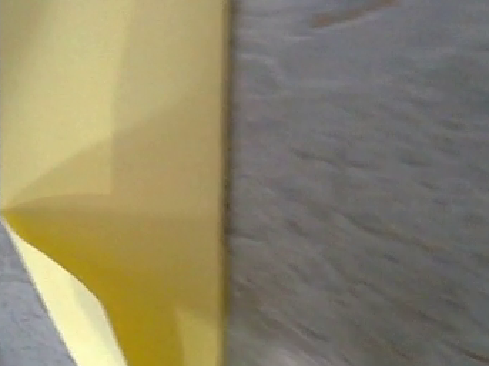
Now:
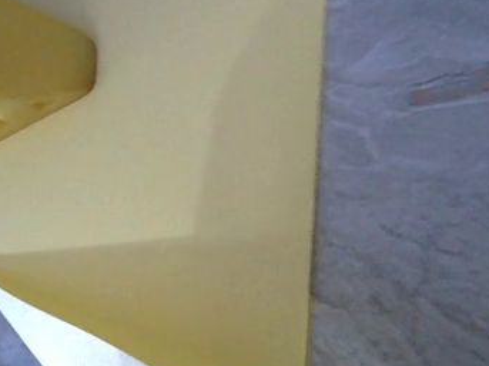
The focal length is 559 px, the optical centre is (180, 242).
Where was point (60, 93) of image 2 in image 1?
moved
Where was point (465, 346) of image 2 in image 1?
[380, 253]
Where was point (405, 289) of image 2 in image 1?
[320, 208]
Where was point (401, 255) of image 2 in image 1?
[313, 175]
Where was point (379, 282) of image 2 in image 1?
[294, 206]
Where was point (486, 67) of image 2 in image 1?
out of view
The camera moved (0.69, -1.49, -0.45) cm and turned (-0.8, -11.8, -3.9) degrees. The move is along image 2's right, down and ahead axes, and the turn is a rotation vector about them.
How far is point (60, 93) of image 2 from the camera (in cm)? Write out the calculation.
Same point in image 1: it moved, so can't triangulate
Depth by eye ≈ 14.1 cm
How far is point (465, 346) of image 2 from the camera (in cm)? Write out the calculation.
Same point in image 1: (380, 253)
Lens distortion: small
Corrected for the turn = (380, 253) rotated by (0.8, 11.8, 3.9) degrees = (521, 265)
Parallax in y = 265 − 346 = -81 px
Pixels from centre = 265 − 242 = 23 px
Depth = (focal length × move down − pixels from centre × move ahead) / parallax = (559 × (-1.49) − 23 × (-0.45)) / (-81) = (-832.91 − (-10.35)) / (-81) = -822.56 / (-81) = 10.2 cm
